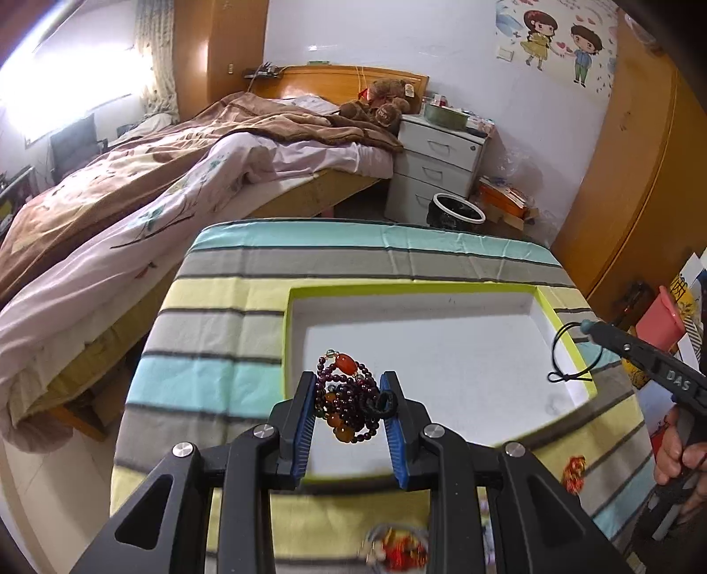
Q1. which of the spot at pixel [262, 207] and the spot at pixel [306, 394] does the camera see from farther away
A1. The more distant is the spot at pixel [262, 207].

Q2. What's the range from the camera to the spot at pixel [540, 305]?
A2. About 10.3 inches from the camera.

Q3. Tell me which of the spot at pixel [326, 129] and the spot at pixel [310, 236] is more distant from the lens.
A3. the spot at pixel [326, 129]

